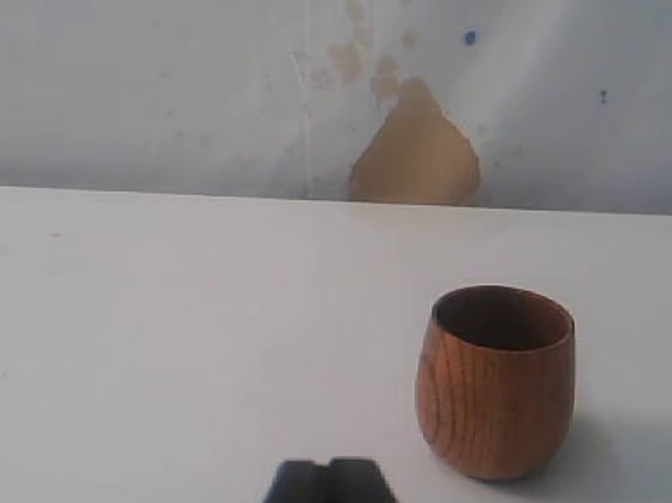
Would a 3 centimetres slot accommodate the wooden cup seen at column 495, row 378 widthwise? no
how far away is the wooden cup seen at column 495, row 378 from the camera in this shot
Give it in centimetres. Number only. 38.1
